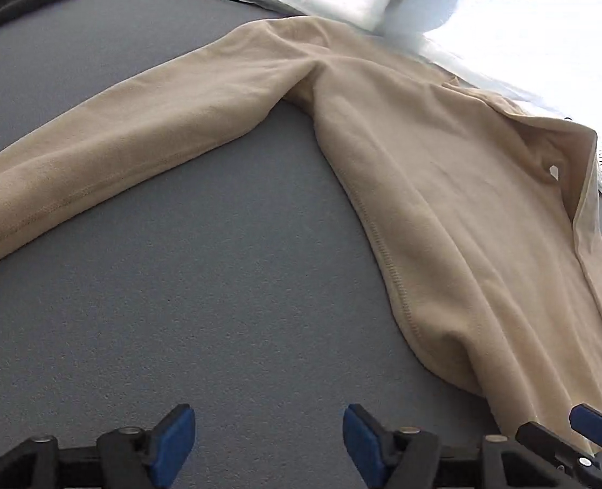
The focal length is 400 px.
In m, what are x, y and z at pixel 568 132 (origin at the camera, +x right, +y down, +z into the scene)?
(0.316, -0.147, 0.391)

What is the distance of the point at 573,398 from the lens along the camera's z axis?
266mm

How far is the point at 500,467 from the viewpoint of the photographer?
0.073 metres

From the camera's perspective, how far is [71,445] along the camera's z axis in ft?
0.467

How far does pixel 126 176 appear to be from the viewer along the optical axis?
0.727ft

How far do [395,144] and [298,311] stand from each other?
0.195 meters

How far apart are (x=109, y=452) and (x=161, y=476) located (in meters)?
0.014

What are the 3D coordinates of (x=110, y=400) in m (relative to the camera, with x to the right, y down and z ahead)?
(-0.088, 0.069, 0.161)

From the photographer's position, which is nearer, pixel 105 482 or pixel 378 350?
pixel 105 482

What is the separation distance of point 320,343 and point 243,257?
6.5 cm

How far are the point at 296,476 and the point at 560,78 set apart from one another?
0.600 metres

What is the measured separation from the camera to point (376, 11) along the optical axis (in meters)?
0.441

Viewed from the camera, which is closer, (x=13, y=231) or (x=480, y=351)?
(x=13, y=231)

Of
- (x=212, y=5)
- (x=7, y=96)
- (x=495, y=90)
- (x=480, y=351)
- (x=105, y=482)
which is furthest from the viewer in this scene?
(x=495, y=90)

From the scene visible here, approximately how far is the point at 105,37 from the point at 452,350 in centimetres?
38.7

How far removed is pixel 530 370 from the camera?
0.851ft

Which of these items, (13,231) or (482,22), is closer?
(13,231)

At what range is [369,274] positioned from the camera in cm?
25.7

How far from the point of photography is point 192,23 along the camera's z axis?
36.8cm

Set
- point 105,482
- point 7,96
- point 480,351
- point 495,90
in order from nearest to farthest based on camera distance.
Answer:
point 105,482 → point 480,351 → point 7,96 → point 495,90

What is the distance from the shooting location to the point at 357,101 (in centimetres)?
35.4

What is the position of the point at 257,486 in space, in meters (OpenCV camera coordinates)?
(-0.019, 0.112, 0.162)

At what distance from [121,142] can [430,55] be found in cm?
42.8
